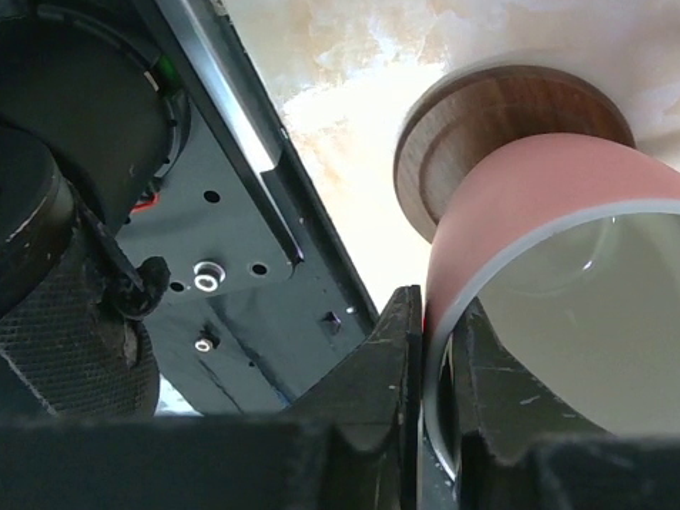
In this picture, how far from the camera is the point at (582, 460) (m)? 0.03 m
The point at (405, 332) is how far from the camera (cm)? 11 cm
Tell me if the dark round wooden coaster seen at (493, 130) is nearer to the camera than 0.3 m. Yes
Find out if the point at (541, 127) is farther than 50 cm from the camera No
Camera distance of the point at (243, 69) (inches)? 9 in
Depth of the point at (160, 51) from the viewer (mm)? 211 mm
